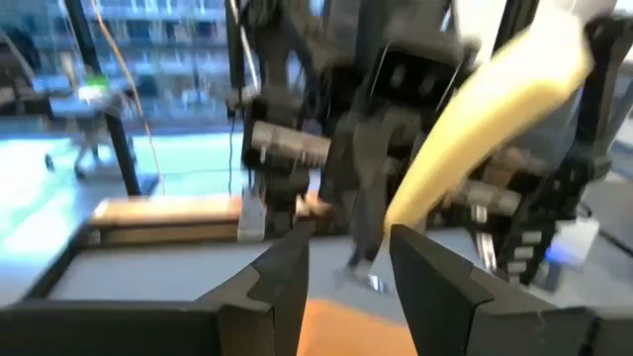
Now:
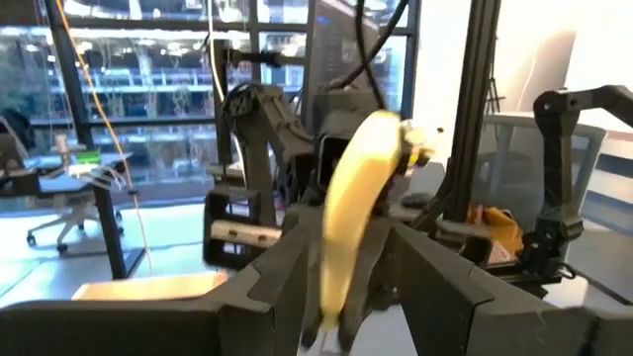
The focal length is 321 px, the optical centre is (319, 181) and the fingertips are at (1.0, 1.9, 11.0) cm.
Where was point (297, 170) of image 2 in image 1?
[333, 79]
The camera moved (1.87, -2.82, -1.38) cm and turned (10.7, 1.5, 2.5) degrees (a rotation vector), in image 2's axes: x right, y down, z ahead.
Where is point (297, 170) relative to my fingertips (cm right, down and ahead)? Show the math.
In image 1: (333, 79)
Lens distortion: small
Without the rotation = (333, 79) rotated by (-10.7, -1.5, -2.5) degrees = (321, 142)
Parallax in y = 142 - 170 = -28 px
Pixels from centre = 142 - 181 = -39 px
Depth = (focal length * move down - pixels from centre * move ahead) / parallax = (321 * (-2.82) - (-39) * (-1.38)) / (-28) = (-905.22 - 53.82) / (-28) = -959.04 / (-28) = 34.3 cm
Right of the camera = (x - centre x) * depth / focal length = (297 - 319) * 34.3 / 321 = -2.4 cm
Down from the camera = (y - centre y) * depth / focal length = (170 - 181) * 34.3 / 321 = -1.2 cm
Offset = (right, down, depth) - fingertips = (-2.4, -1.2, 34.3) - (1.0, 1.9, 11.0) = (-3.4, -3.1, 23.3) cm
Would closing now pinch that exact spot? no
